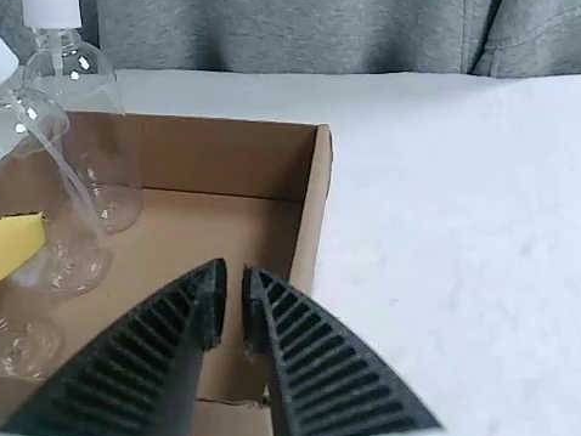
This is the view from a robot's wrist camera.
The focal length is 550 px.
[request] Give me the depth of the box located at <193, 153>.
[reply] 32.9cm
[request] What's the length of the vector from pixel <374, 288> to the box located at <193, 153>?
[reply] 13.3cm
[request] If I'm looking through this camera, how far away is pixel <565, 253>?
[reply] 32.3cm
[request] Check which of pixel <167, 357> and pixel <477, 400> is farther from the camera.
[reply] Pixel <477, 400>
[request] Tell me by how much pixel <468, 63> is farther from the camera than pixel <374, 288>.
[reply] 19.2cm
